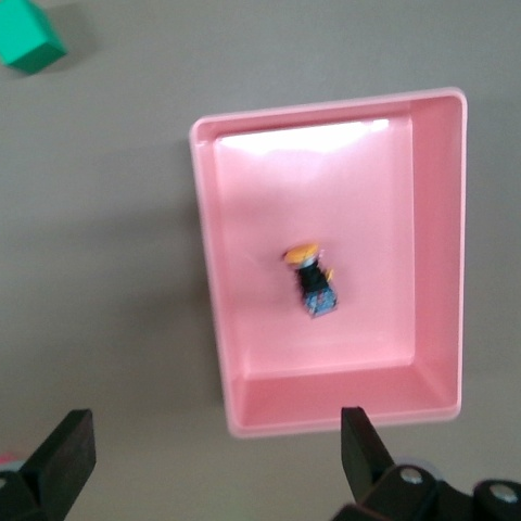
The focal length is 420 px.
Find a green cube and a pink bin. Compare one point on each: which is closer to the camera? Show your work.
Green cube: pixel (17, 29), depth ≈ 39.3 cm
Pink bin: pixel (359, 178), depth ≈ 46.8 cm
Depths: 39.3 < 46.8
Closer: green cube
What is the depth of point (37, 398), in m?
0.546
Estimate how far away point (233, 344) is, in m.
0.482
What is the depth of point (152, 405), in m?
0.545
